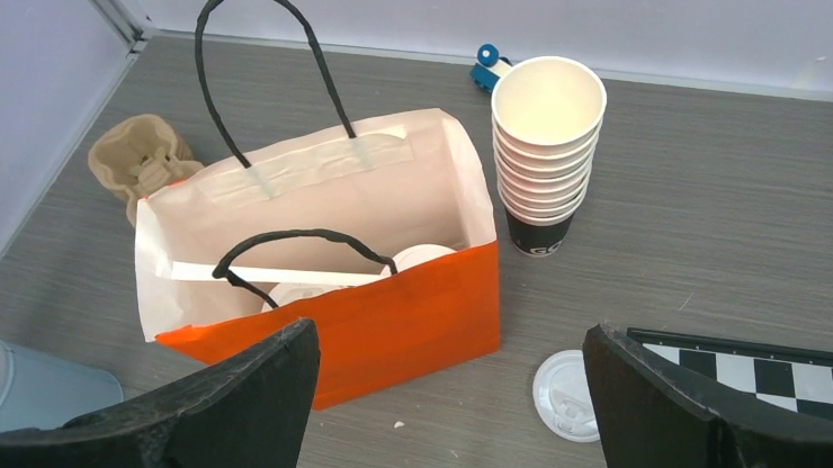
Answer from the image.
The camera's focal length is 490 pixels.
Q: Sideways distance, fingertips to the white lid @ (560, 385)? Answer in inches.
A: right: 4
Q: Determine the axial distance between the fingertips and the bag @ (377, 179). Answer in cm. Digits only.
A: 22
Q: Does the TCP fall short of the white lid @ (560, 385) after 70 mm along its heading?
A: Yes.
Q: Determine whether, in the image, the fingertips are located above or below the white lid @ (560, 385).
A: Above.
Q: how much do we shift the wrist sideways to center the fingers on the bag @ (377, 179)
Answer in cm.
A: left: 6
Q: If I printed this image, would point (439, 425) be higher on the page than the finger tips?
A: No.
